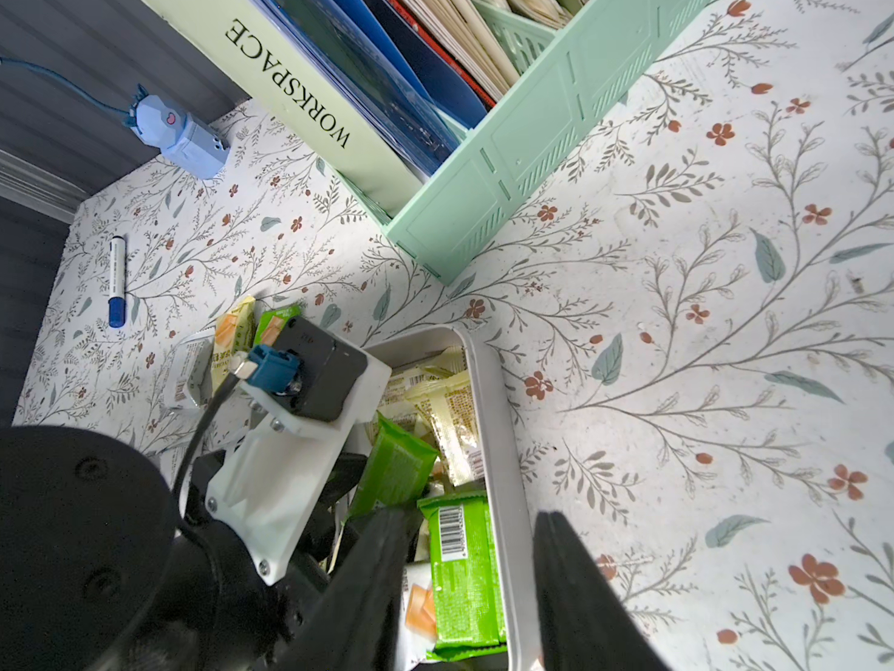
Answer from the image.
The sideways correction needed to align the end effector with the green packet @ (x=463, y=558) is 0.6 cm left.
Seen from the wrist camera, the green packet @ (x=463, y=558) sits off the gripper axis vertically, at 12.9 cm down.
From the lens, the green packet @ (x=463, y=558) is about 22.2 cm away.
